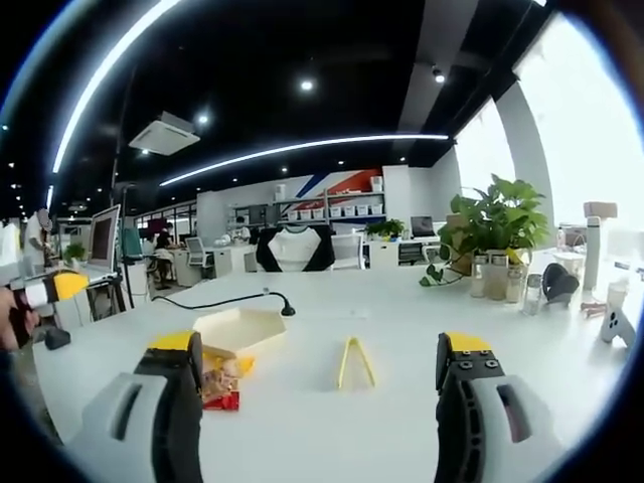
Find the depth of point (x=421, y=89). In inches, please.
About 78.9 inches
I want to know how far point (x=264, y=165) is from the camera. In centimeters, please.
About 486.0 centimeters
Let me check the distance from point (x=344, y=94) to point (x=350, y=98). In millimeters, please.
About 138 millimeters
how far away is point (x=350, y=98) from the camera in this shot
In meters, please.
About 2.601 meters
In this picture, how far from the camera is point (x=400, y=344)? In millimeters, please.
About 328 millimeters
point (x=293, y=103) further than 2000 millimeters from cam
Yes
